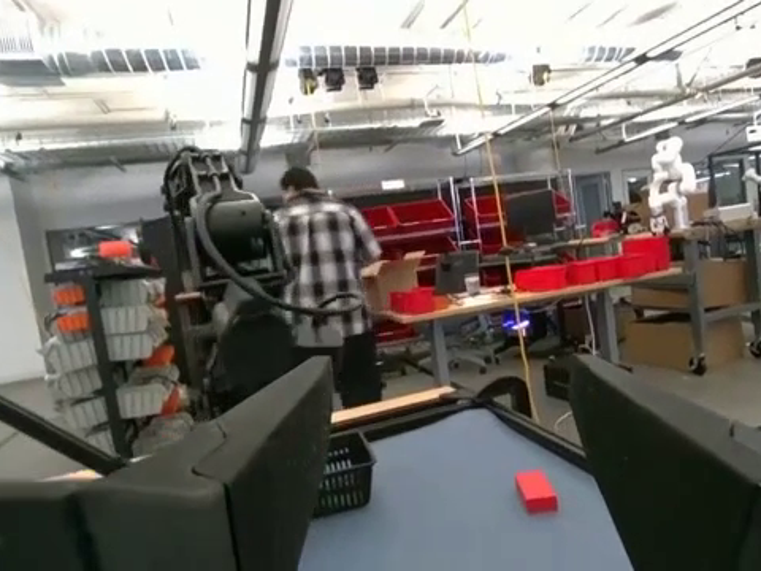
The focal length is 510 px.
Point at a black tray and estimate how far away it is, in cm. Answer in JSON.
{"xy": [344, 490], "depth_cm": 53.7}
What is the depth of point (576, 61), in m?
4.182
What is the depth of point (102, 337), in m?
2.381
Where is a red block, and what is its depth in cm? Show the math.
Pixel: (538, 497)
Endpoints: (526, 472), (546, 512)
Size in pixels = sqrt((546 - 526)^2 + (512 - 472)^2) = 45 px
Physical size: about 4.7 cm
Depth = focal length * physical size / size in pixels = 510 * 4.7 / 45 = 53.3 cm
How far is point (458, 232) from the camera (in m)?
4.539
